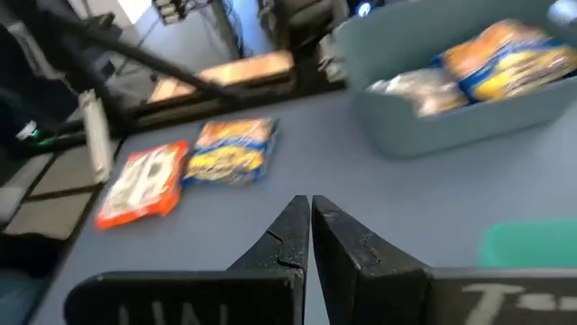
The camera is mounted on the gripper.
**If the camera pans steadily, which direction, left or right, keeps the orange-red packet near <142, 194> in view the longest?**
left

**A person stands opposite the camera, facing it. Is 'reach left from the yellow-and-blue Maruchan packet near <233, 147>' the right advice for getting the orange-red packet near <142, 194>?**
no

